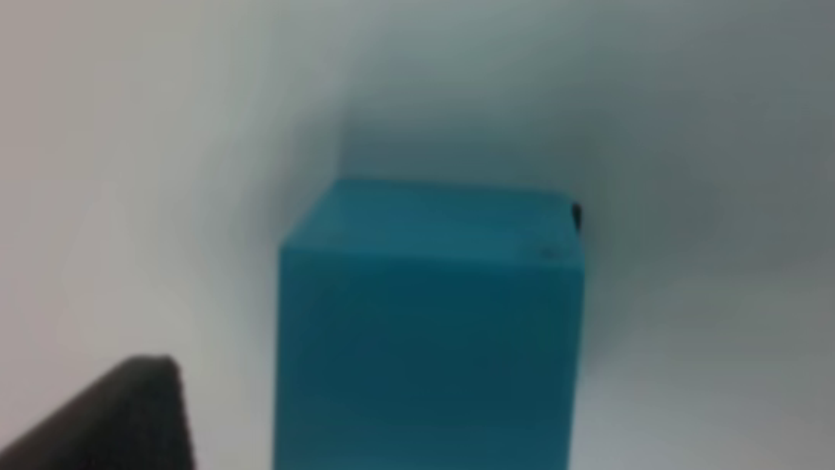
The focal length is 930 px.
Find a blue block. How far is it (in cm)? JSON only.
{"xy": [430, 300], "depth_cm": 12.5}
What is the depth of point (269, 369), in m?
0.168
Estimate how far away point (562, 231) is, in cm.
14.2
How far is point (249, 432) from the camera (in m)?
0.169
